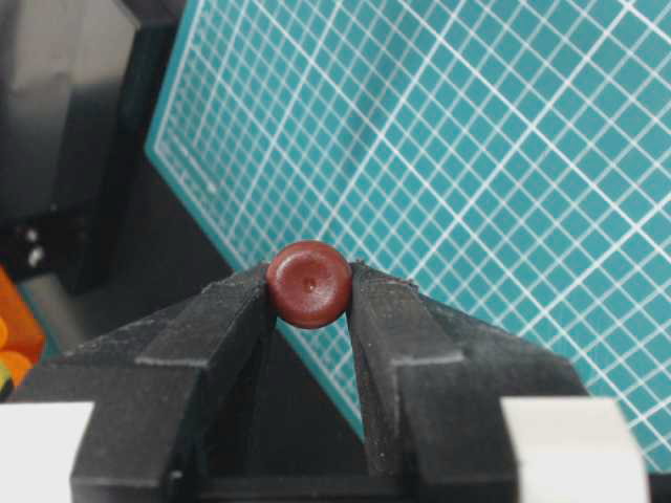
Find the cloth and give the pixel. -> This photo doesn't show any cloth.
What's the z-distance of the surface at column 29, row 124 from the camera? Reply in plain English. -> The z-distance from the camera to the surface at column 29, row 124 is 52.1 cm.
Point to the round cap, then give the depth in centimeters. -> column 309, row 284, 11.9 cm
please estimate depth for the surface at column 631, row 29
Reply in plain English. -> The surface at column 631, row 29 is at a depth of 20.9 cm.
